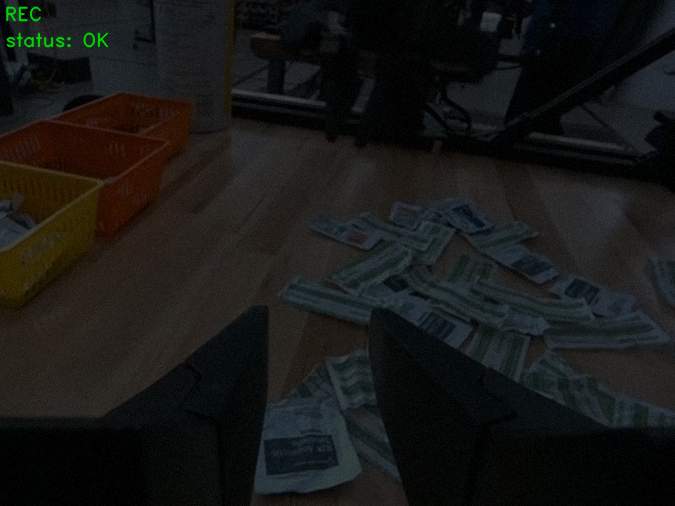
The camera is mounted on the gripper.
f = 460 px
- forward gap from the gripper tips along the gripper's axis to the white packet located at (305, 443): 9.5 centimeters
